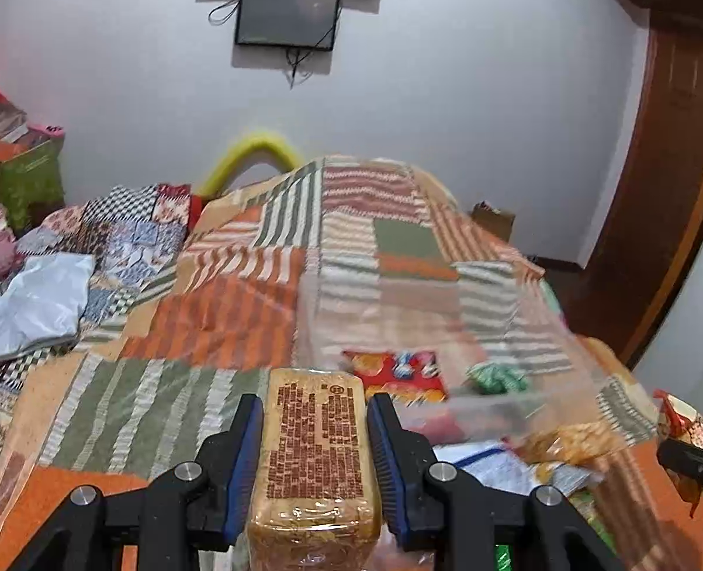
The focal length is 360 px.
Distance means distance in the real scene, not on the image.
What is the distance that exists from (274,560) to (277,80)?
1607 millimetres

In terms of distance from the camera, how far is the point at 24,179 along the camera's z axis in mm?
933

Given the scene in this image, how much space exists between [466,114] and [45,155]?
1.958 metres

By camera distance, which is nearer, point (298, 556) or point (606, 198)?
point (298, 556)

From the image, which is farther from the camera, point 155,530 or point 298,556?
point 298,556

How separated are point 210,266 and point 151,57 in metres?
1.326

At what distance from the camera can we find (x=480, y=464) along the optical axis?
0.184 meters

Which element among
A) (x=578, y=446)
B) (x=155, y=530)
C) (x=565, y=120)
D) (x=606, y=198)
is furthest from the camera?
(x=606, y=198)

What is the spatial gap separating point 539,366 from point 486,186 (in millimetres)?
1638

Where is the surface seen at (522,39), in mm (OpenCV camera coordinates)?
(896, -1257, 1353)

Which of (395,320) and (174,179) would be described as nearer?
(395,320)

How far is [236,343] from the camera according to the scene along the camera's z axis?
0.329 metres

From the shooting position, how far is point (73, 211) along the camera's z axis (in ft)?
2.721

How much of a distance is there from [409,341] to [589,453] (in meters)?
0.227

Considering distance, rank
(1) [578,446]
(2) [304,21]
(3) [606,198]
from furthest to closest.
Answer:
(3) [606,198] → (2) [304,21] → (1) [578,446]

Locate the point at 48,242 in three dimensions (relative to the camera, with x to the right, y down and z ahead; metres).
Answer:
(-0.820, -0.140, 0.718)

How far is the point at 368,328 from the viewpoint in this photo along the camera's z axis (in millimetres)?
406

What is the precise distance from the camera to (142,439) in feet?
0.696

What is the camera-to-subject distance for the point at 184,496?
60mm

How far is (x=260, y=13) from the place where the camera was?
1090 millimetres

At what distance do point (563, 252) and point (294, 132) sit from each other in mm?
1890

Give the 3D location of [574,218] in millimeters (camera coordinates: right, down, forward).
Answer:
(1484, -467, 2021)

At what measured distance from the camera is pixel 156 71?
3.859 feet
